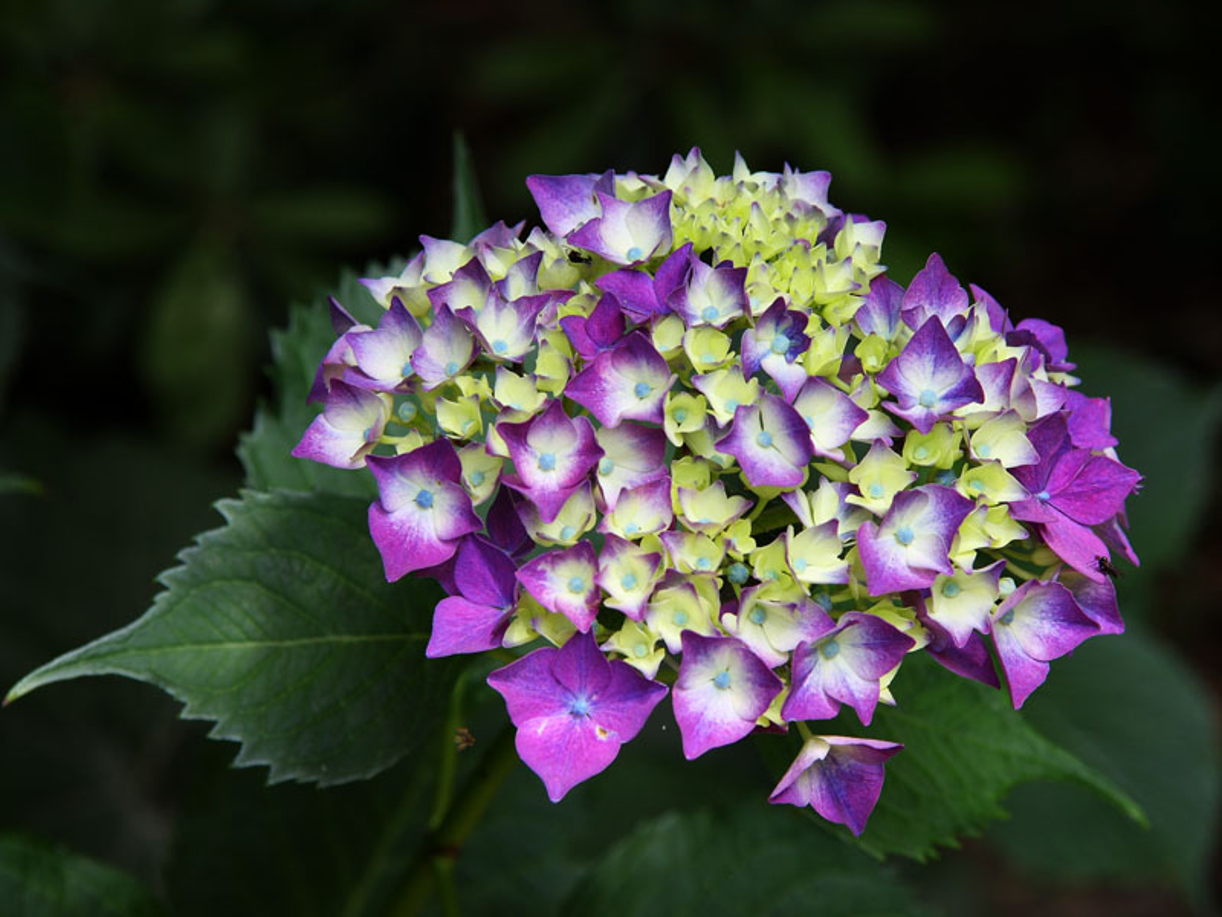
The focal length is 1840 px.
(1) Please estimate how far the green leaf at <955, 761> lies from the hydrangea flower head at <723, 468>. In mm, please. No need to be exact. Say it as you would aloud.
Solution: eighty-five millimetres
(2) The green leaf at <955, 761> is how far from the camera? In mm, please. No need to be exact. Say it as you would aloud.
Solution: three hundred forty-nine millimetres
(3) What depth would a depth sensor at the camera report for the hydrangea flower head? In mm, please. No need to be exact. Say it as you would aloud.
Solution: three hundred four millimetres
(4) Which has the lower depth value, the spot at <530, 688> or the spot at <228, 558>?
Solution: the spot at <530, 688>
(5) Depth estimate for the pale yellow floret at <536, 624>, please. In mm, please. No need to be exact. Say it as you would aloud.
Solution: two hundred ninety-four millimetres
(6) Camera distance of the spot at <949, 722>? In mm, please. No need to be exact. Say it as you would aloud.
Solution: three hundred fifty millimetres
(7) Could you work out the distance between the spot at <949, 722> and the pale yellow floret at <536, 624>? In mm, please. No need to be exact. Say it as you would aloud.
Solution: ninety-eight millimetres
